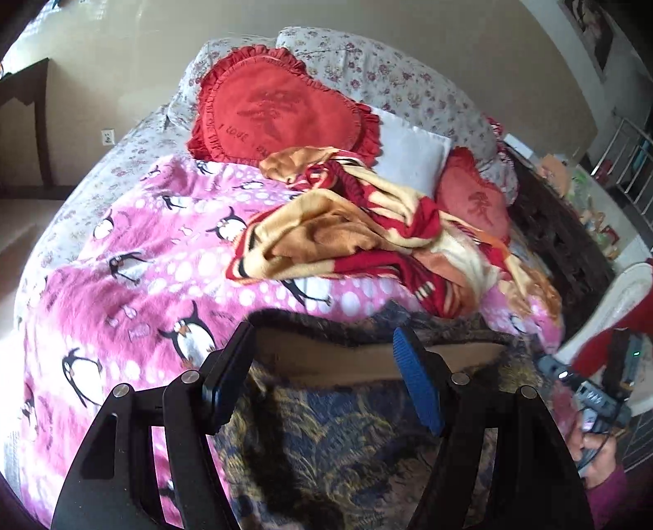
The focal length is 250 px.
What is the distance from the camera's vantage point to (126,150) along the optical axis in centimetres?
38.2

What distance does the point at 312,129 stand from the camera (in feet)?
1.559

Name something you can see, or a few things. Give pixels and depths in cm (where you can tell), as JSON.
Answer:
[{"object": "white pillow", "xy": [409, 150], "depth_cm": 59.4}, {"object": "pink penguin blanket", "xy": [133, 277], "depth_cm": 19.4}, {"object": "dark table", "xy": [22, 92]}]

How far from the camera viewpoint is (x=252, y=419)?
5.38 inches

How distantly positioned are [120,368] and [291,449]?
0.460 ft

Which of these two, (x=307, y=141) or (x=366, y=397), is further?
(x=307, y=141)

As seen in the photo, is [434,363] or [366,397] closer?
[434,363]

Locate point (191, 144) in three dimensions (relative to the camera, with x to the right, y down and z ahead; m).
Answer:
(-0.290, -0.259, 0.447)

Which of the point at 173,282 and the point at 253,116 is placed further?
the point at 253,116

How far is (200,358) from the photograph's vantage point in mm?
163

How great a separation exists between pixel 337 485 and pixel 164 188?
413mm

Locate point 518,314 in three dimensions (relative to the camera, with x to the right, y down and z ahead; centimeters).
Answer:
(35.5, 9.0, 36.5)

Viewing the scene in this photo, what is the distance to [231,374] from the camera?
0.079 metres

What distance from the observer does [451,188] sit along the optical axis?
2.374 ft

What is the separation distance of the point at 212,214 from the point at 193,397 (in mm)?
260

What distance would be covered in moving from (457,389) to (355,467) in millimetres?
136

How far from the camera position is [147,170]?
0.361 m

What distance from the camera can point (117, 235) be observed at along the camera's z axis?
0.754ft
